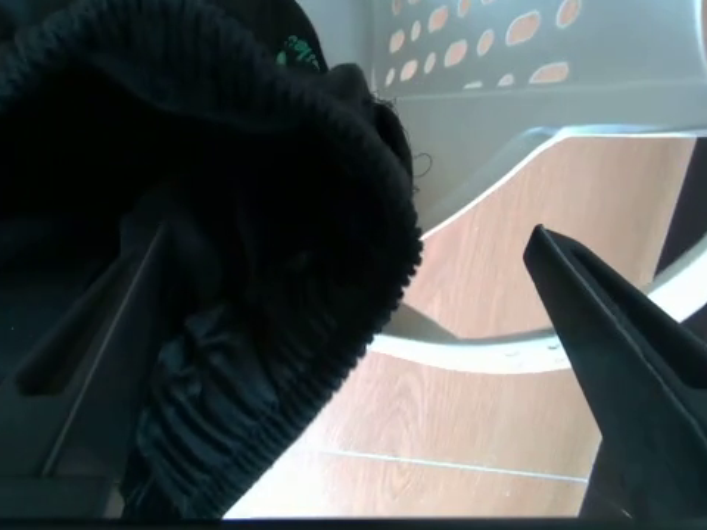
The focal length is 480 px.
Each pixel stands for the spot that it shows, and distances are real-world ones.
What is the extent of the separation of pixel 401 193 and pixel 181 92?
64 mm

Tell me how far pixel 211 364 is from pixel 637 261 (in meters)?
0.66

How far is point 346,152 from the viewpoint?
0.13 metres

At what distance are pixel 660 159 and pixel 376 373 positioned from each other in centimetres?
45.3

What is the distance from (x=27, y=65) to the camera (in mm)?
105

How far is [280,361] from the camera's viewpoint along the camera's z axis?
133 mm

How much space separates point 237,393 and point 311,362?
22 millimetres

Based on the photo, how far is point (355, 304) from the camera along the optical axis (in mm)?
137

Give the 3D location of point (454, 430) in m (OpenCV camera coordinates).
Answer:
(0.124, 0.204, 0.603)

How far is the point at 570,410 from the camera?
0.65 m

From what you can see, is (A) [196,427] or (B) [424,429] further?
(B) [424,429]

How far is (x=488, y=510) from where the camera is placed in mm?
637

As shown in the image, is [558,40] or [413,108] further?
[413,108]

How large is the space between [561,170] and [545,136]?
398 millimetres

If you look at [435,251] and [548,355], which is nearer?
[548,355]

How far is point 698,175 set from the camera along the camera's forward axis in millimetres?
648

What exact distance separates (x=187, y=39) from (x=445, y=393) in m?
0.55

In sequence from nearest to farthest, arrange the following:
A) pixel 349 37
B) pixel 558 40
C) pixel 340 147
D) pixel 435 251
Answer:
pixel 340 147 < pixel 558 40 < pixel 349 37 < pixel 435 251

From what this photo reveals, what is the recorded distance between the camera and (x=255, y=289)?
141 millimetres

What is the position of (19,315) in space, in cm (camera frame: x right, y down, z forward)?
(-10.2, 1.6, 14.0)

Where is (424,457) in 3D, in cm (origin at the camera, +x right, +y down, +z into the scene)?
(8.7, 23.6, 59.7)

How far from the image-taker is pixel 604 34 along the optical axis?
0.773 ft

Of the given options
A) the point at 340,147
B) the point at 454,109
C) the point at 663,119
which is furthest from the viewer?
the point at 454,109
